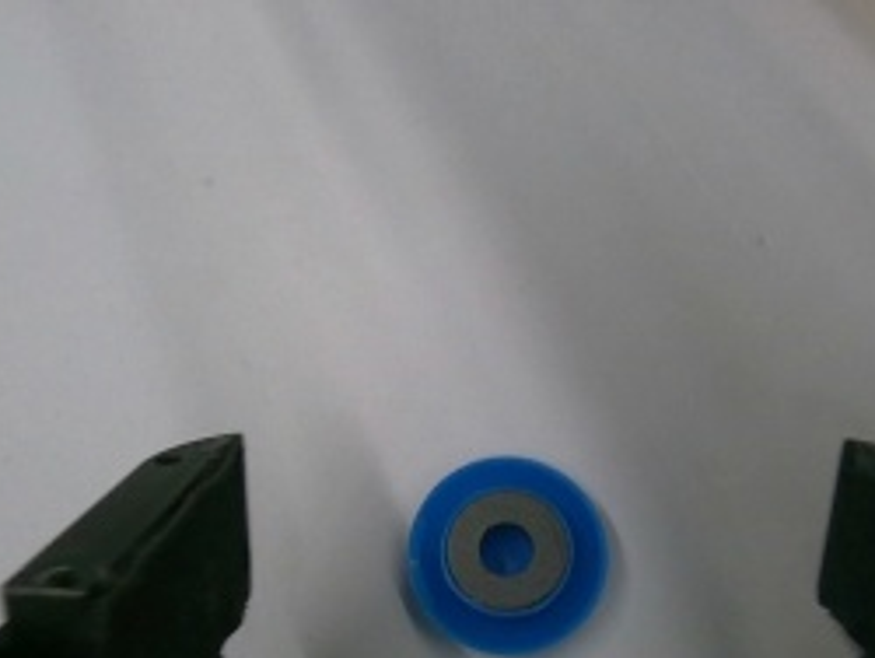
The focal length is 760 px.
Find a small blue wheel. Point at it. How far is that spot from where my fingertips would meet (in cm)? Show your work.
Where the fingertips would meet: at (521, 464), depth ≈ 11.2 cm
Small blue wheel: at (509, 551), depth ≈ 11.6 cm
Ahead = object depth - fingertip depth = 11.6 - 11.2 = 0.4 cm
Right of the fingertips ≈ -0.1 cm
Down from the fingertips ≈ 1.3 cm
Total distance = sqrt(ahead^2 + right^2 + down^2) = sqrt(0.4^2 + (-0.1)^2 + 1.3^2) = 1.4 cm
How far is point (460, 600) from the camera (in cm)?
11.2
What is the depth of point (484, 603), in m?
0.111
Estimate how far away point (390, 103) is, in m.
0.153
